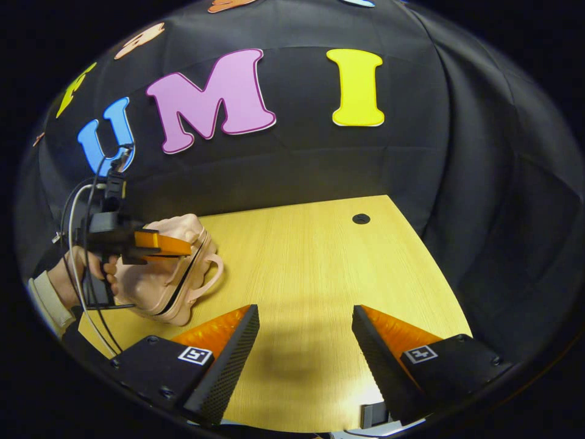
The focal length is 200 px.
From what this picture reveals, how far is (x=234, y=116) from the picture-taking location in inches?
17.73

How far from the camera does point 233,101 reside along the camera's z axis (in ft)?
1.38

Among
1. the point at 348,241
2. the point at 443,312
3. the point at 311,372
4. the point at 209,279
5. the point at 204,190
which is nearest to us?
the point at 311,372

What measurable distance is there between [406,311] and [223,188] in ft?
2.13

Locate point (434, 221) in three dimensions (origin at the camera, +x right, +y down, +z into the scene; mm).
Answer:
(638, 3, 715)

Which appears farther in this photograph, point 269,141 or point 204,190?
point 204,190

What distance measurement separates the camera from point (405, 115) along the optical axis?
1.543 feet

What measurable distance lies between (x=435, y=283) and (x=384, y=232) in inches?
9.03

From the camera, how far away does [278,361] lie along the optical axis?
258 mm

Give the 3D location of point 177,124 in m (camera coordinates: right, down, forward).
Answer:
(-0.340, -0.320, 0.437)

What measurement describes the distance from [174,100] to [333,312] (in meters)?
0.73

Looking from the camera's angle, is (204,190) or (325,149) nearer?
(325,149)

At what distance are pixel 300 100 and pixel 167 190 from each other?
55.6cm

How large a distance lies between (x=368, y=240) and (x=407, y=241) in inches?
4.41

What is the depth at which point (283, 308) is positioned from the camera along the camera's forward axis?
0.36 meters

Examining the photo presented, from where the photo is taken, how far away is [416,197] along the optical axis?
0.68m

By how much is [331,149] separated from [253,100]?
28.5cm

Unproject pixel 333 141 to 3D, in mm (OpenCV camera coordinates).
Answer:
(121, -267, 534)

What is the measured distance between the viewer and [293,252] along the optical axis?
510 mm

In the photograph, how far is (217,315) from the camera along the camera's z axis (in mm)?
357

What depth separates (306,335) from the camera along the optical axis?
30.2cm

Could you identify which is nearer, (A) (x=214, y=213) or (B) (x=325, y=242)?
(B) (x=325, y=242)

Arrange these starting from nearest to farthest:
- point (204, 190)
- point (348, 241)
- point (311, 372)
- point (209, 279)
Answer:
1. point (311, 372)
2. point (209, 279)
3. point (348, 241)
4. point (204, 190)
